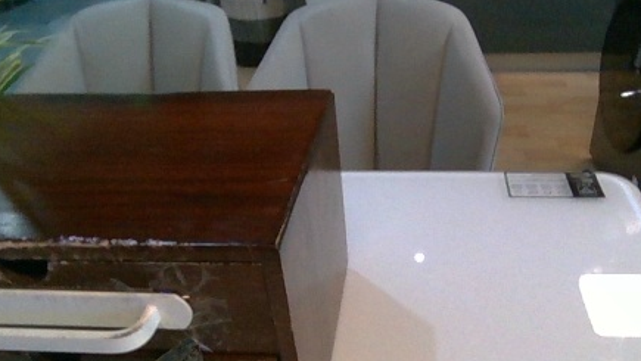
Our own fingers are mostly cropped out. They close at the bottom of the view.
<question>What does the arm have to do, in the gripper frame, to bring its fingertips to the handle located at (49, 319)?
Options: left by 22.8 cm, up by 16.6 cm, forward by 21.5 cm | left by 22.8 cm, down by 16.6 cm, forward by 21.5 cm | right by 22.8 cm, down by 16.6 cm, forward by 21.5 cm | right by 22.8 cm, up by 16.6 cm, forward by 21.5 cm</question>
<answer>left by 22.8 cm, down by 16.6 cm, forward by 21.5 cm</answer>
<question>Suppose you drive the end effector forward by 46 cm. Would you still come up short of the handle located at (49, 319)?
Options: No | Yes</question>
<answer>No</answer>
